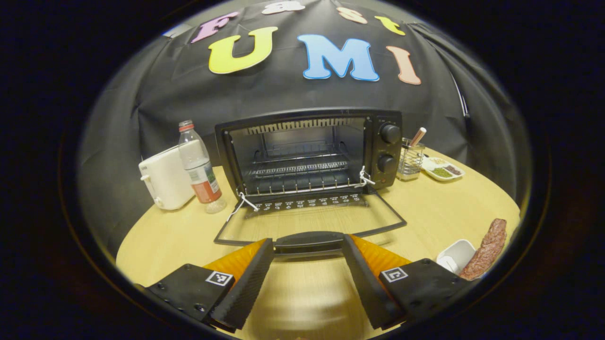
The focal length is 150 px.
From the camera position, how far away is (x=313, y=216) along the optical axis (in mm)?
279

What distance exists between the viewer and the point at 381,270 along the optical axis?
0.228ft

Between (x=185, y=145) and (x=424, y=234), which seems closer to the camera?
(x=424, y=234)

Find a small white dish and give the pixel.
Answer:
(453, 255)

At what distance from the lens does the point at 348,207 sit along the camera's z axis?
0.943ft

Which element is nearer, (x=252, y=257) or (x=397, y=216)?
(x=252, y=257)

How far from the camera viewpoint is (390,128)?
21.9 centimetres

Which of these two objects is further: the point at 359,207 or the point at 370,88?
the point at 370,88

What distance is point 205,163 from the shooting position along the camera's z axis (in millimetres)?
278

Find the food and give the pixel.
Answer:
[484, 248]

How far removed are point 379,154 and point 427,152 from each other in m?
0.491

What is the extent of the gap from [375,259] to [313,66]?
2.303ft

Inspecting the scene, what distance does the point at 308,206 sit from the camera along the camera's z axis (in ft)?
1.009

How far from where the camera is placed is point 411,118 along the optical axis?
0.581 meters

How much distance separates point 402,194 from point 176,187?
0.582 meters

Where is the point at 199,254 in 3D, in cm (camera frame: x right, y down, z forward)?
(-18.9, 16.7, 19.1)

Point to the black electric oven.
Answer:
(307, 150)

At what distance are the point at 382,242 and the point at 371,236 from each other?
23 mm

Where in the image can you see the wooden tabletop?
(439,213)

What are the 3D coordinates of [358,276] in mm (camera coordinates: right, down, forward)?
(40, 83, 79)

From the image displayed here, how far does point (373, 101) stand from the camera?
1.809 feet
